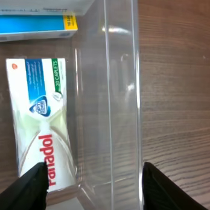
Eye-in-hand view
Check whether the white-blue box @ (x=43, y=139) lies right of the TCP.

No

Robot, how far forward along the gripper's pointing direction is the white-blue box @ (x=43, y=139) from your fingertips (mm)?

69mm in the pointing direction.

